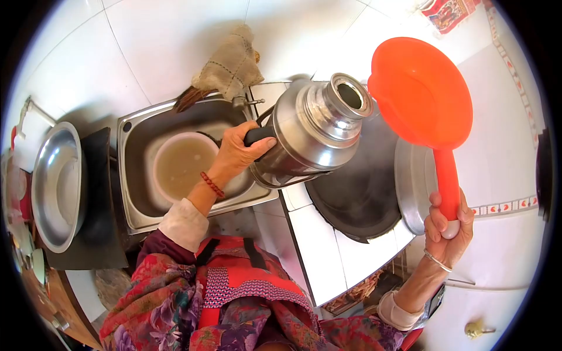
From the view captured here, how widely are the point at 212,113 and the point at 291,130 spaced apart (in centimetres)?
51.2

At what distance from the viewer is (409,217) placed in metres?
0.635

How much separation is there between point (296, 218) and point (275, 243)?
35.5cm

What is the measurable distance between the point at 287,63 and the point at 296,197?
45.6cm

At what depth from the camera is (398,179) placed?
25.33 inches

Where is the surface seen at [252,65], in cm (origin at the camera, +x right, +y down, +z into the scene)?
(-4.4, -20.1, 28.5)

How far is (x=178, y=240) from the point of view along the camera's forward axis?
247 millimetres

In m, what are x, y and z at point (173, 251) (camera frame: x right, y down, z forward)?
(-0.164, 0.123, 0.236)

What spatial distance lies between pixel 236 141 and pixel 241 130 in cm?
1.8

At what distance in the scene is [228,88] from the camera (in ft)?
0.871

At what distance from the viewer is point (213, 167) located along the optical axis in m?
0.269

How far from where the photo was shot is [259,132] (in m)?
0.263

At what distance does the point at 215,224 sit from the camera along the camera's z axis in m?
1.120

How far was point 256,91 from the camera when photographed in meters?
0.582

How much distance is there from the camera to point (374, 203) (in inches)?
22.07

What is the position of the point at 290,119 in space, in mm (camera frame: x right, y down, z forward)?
(19, -74, 231)
